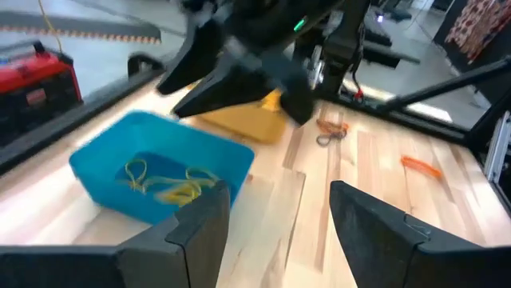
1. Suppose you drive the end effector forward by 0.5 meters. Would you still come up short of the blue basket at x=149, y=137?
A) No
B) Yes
A
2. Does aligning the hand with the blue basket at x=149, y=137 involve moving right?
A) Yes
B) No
B
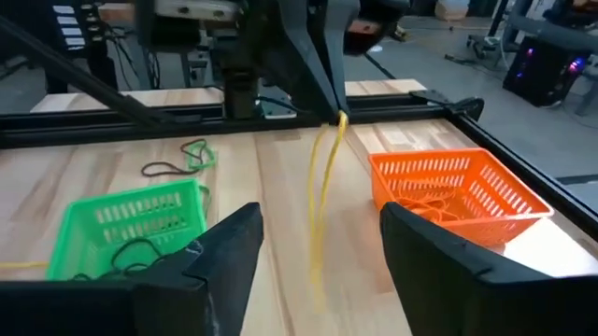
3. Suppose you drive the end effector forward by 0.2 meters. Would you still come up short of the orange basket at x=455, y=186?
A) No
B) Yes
B
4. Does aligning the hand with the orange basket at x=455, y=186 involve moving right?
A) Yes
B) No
A
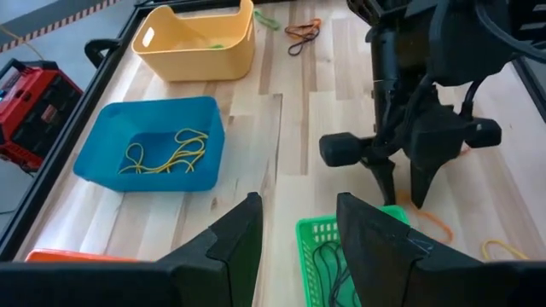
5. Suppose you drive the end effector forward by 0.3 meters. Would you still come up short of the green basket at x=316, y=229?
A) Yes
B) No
B
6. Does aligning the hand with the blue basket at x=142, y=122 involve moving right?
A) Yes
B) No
B
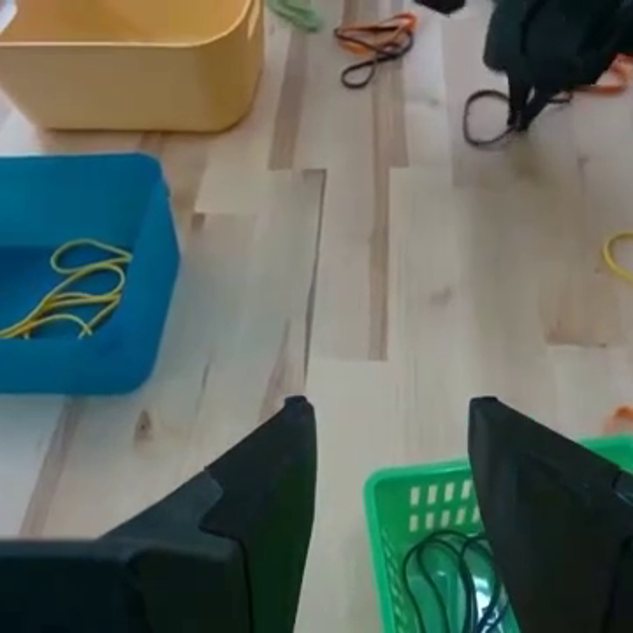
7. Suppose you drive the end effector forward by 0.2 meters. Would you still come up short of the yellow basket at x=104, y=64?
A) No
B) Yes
B
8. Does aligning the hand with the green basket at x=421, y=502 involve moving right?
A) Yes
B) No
A
